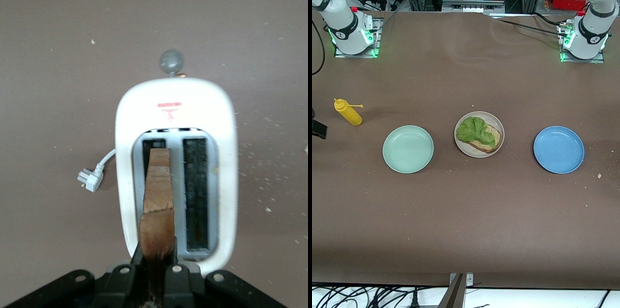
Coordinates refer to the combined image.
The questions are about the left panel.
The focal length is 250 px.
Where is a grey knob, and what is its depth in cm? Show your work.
Pixel: (172, 60)
Edge pixels: (162, 70), (180, 52)
Size in pixels = √((180 - 162)² + (70 - 52)²) = 25 px
Real size ≈ 2.6 cm
Depth = focal length × real size / size in pixels = 250 × 2.6 / 25 = 26.0 cm
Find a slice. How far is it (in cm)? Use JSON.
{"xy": [158, 205], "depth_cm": 14.8}
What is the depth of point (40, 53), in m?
0.403
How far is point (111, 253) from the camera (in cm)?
46.2
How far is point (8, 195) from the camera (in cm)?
45.5
